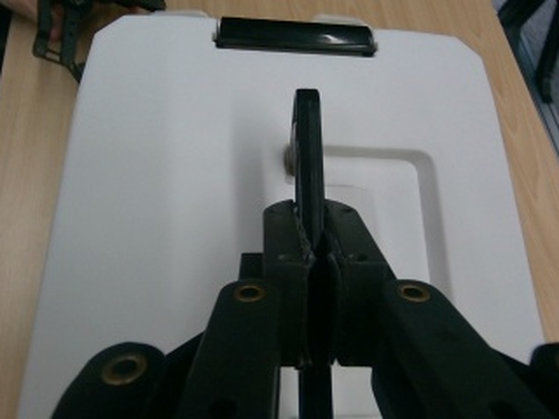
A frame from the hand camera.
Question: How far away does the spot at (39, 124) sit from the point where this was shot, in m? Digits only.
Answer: 0.367

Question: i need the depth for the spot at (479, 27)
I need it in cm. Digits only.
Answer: 49.1

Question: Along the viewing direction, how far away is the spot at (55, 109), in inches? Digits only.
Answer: 14.8

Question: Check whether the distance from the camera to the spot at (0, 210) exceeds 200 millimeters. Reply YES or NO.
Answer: YES

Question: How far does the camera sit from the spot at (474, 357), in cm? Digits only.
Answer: 5.5

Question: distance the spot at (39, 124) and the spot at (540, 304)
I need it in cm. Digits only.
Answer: 51.6

